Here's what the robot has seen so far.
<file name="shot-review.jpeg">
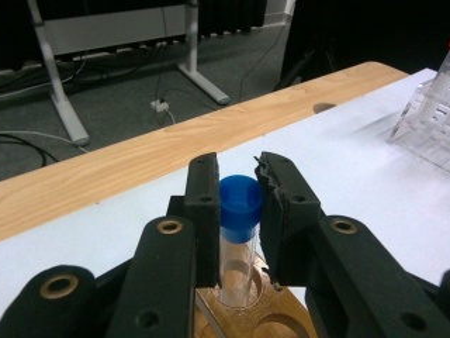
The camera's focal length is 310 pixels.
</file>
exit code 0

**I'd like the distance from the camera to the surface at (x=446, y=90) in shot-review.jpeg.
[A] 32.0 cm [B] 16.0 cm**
[A]

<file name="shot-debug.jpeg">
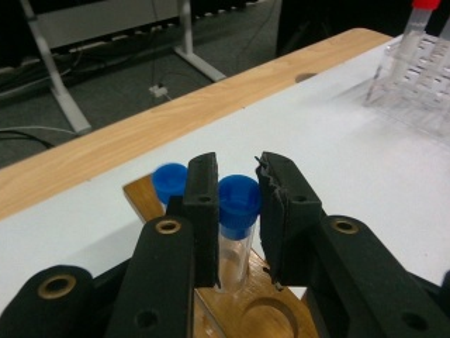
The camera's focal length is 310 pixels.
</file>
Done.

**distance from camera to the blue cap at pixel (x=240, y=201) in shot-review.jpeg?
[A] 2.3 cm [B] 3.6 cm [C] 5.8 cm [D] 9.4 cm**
[D]

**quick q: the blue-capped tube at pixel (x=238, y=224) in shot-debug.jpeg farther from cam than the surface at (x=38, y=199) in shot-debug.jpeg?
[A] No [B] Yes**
[A]

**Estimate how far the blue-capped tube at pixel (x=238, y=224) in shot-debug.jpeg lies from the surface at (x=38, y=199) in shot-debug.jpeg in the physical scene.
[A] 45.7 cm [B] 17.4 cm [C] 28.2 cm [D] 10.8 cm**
[C]

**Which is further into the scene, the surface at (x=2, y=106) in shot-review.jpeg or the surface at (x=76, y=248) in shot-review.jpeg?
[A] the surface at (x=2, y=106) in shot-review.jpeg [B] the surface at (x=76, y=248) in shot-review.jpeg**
[A]

